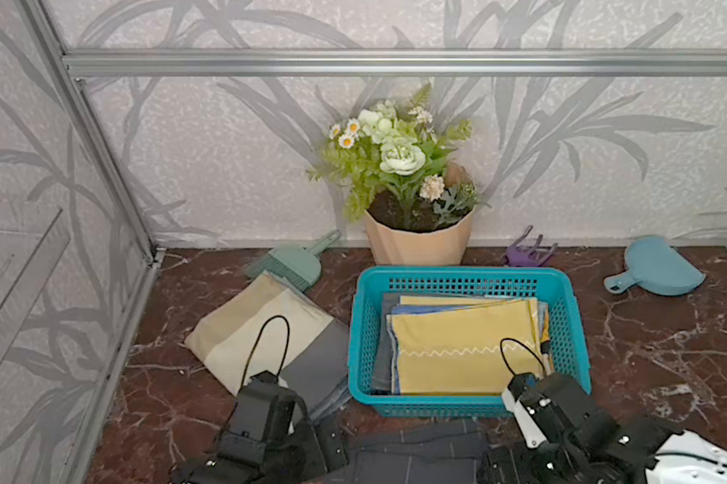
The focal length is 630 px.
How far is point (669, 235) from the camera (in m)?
1.28
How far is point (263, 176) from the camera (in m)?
1.16
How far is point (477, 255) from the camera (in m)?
1.22
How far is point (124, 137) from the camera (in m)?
1.08
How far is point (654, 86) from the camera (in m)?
1.03
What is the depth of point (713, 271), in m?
1.21
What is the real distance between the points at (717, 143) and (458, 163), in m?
0.46
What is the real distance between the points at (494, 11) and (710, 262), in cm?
64.3
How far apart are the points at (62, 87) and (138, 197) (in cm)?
25.1
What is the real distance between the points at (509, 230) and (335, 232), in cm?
34.9
